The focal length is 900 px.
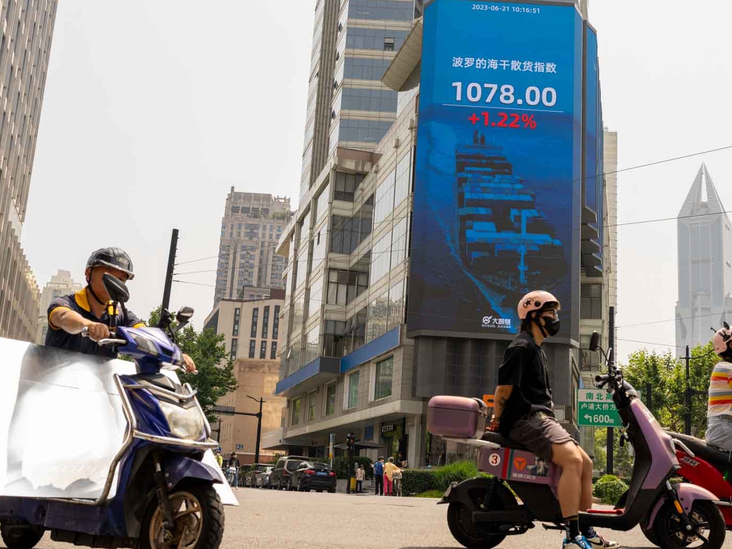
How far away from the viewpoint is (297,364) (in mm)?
64927

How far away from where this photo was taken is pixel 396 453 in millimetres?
47411

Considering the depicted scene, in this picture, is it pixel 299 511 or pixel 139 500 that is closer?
pixel 139 500

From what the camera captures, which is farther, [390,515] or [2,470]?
[390,515]

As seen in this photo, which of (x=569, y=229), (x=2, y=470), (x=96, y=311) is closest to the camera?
(x=2, y=470)

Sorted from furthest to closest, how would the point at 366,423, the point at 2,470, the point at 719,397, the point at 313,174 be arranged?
1. the point at 313,174
2. the point at 366,423
3. the point at 719,397
4. the point at 2,470

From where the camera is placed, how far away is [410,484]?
3426 cm

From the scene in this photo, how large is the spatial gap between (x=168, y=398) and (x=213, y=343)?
163ft

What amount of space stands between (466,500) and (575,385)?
1638 inches

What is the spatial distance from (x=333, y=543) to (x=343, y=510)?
6984 millimetres

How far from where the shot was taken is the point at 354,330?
5545 cm

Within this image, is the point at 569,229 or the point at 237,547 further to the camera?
the point at 569,229

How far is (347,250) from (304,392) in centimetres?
1469

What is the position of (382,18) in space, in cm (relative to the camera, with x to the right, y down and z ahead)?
(130, -2021, 7090)

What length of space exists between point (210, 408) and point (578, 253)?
830 inches

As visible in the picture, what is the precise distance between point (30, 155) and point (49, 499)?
8035cm

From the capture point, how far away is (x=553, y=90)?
46.0 metres

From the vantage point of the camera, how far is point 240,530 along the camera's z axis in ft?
26.0

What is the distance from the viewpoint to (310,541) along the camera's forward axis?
6983mm

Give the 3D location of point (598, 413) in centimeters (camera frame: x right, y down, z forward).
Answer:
(771, 461, 2944)

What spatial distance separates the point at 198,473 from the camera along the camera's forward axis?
447 cm

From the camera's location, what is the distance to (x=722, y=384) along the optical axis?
762 cm

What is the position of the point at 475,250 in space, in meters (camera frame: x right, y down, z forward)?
(5.36, -1.18, 43.87)
